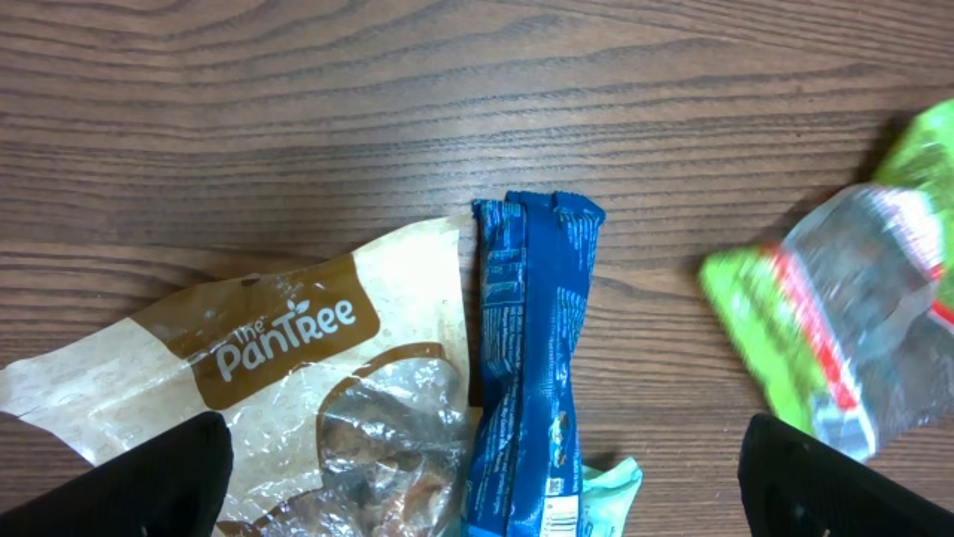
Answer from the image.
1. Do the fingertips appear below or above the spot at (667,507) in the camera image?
above
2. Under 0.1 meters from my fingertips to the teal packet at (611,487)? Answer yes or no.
no
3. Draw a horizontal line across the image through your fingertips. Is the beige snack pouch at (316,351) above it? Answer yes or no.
yes
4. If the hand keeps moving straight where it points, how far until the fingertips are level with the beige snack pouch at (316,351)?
~0.082 meters
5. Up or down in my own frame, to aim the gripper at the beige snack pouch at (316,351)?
down
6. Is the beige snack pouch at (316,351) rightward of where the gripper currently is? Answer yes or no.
no
